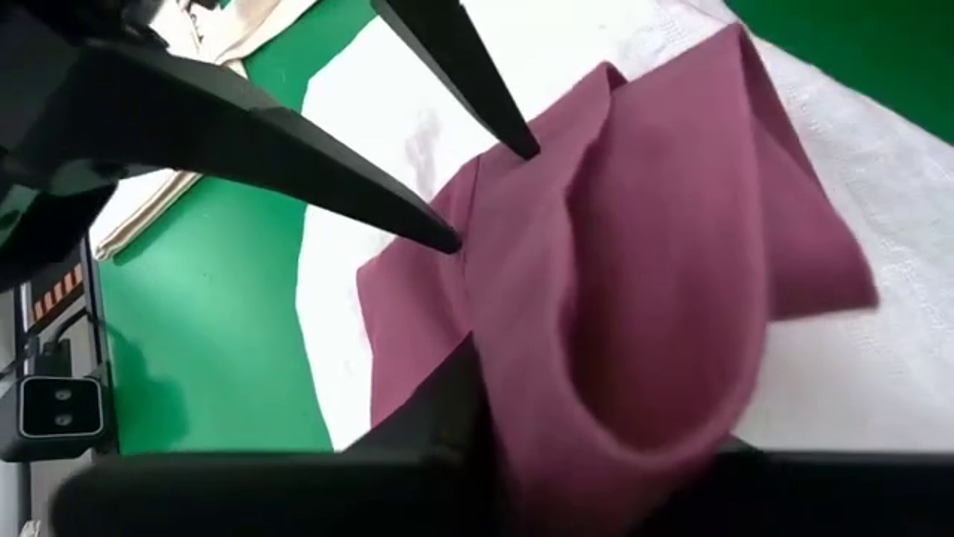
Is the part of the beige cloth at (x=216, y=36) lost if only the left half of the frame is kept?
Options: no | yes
no
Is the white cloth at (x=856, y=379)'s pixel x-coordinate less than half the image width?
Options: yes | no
no
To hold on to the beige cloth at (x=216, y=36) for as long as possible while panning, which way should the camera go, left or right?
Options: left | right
left
